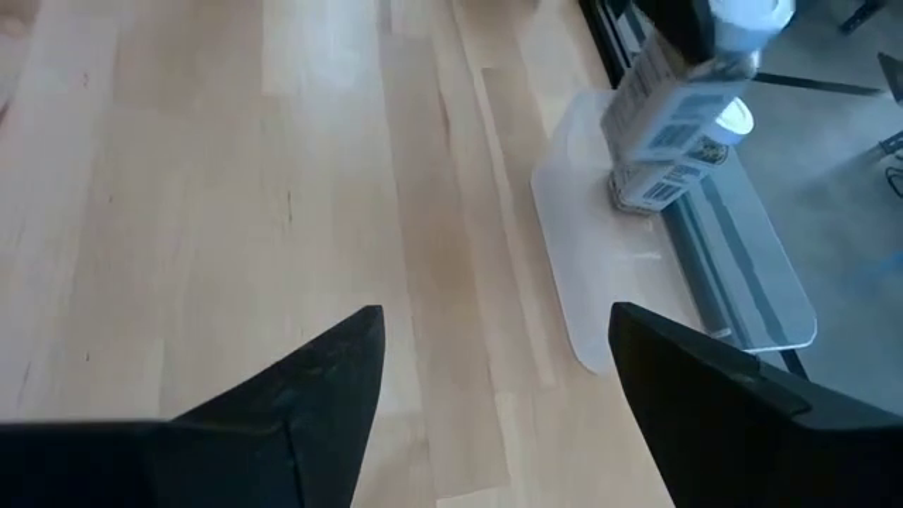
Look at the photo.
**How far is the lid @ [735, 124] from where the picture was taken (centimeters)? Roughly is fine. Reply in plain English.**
Its depth is about 31 centimeters.

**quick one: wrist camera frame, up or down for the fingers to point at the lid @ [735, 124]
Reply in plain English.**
Shift up.

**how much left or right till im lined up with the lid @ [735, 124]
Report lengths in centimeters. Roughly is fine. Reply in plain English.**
Looks like 18 centimeters to the right.

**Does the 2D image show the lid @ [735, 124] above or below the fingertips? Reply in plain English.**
The lid @ [735, 124] appears above the fingertips in the 2D image.

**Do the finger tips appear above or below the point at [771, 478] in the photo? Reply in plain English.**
The finger tips appear above the point at [771, 478] in the photo.

